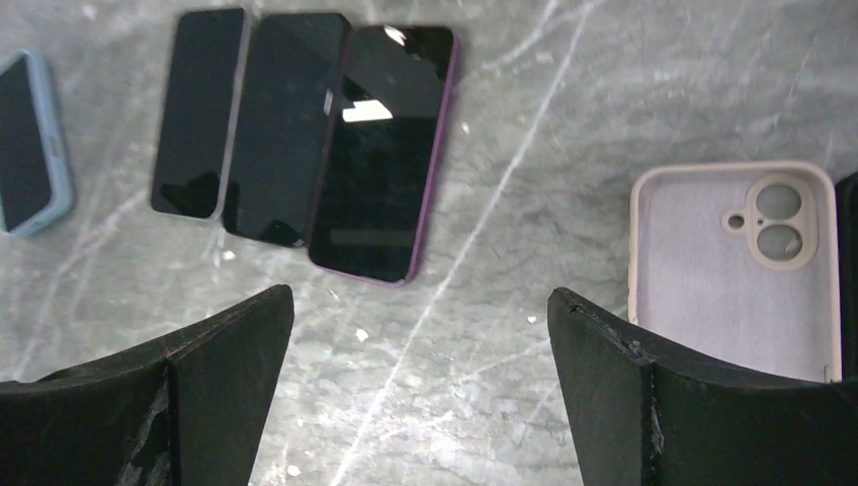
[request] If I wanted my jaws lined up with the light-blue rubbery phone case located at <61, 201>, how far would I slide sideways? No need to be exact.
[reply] left by 11 inches
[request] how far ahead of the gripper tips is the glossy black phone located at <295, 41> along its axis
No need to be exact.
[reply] 8 inches
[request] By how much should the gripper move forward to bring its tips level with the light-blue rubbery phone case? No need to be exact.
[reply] 6 inches
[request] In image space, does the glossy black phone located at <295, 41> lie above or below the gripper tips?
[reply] above
